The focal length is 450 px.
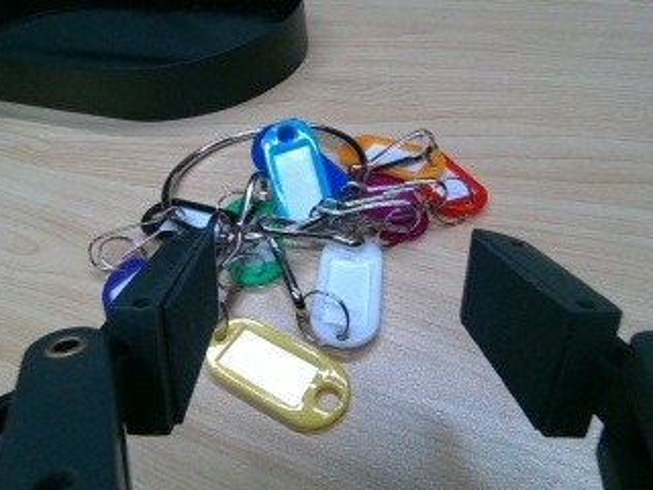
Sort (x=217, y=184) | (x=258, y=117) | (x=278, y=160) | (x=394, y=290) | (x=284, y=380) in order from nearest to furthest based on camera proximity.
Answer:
(x=284, y=380) → (x=394, y=290) → (x=278, y=160) → (x=217, y=184) → (x=258, y=117)

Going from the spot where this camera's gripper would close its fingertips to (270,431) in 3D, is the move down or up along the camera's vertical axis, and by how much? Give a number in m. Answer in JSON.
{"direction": "down", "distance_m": 0.045}

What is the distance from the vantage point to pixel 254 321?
0.14 meters

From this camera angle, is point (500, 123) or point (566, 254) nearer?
point (566, 254)

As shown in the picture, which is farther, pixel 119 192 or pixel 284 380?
pixel 119 192

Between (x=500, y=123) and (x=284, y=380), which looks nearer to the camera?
(x=284, y=380)

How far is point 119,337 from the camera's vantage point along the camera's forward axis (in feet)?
0.22

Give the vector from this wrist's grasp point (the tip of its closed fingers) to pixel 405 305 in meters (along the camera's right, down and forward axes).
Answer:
(0.022, 0.013, 0.033)

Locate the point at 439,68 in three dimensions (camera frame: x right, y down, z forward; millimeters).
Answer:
(63, -99, 251)

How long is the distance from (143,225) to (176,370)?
12.3cm

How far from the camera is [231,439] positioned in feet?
0.40

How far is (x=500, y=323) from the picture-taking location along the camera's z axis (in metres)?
0.09

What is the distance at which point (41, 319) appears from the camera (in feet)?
0.50

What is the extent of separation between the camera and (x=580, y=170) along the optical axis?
184 millimetres

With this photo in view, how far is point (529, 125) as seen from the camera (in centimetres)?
20.8

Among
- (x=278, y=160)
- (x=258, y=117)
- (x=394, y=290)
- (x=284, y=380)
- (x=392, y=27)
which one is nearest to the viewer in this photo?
(x=284, y=380)

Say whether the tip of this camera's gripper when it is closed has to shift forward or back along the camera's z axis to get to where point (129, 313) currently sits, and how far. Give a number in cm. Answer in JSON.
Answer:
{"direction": "back", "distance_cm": 4.8}

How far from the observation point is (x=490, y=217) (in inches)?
6.69

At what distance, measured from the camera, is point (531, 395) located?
7.9cm

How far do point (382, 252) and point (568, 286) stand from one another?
8.7 cm

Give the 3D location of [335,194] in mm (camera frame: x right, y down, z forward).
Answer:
(3, -19, 169)

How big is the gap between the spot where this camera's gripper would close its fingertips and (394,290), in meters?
0.04

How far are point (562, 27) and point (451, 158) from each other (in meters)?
0.15

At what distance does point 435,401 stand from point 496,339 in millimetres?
41

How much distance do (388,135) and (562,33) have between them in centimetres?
14.2

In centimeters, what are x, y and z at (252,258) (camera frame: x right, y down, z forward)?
(-2.7, 0.5, 15.8)

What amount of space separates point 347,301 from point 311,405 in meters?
0.04
